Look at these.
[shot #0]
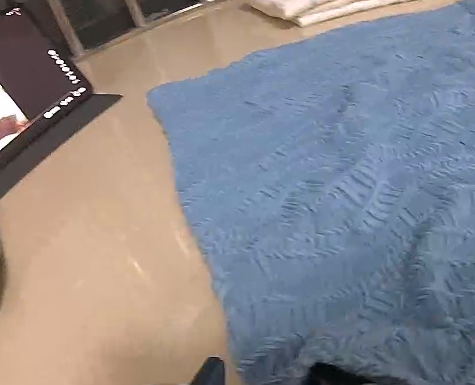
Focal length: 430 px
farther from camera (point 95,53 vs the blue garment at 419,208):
point 95,53
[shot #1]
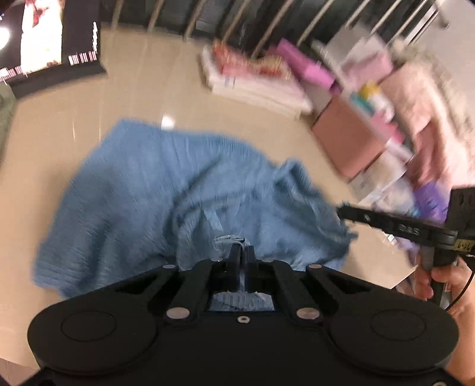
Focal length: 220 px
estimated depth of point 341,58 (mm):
593
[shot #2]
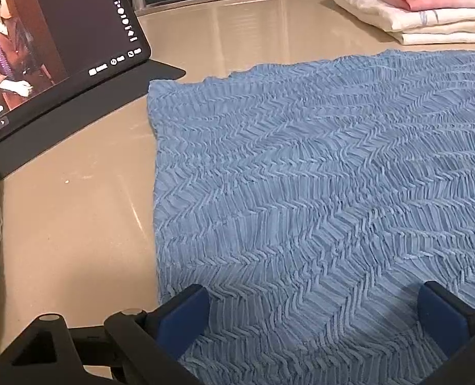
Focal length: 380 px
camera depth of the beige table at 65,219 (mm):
219
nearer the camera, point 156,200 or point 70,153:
point 156,200
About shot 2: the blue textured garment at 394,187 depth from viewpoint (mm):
191
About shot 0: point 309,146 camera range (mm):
280
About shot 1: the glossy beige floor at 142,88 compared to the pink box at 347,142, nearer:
glossy beige floor
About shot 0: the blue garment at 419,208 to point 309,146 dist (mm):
93
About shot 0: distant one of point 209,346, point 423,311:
point 209,346
